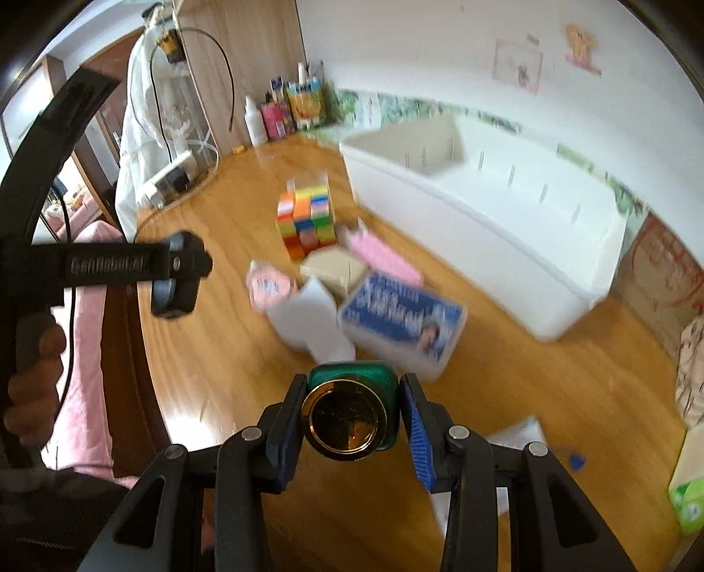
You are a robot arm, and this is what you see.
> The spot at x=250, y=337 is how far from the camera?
About 0.241 m.
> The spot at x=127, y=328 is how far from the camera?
About 1.020 m.
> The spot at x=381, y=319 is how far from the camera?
About 0.199 m.
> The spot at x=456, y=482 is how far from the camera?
About 0.060 m.
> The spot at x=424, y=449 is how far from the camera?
About 0.072 m.
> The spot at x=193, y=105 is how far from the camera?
About 0.434 m.
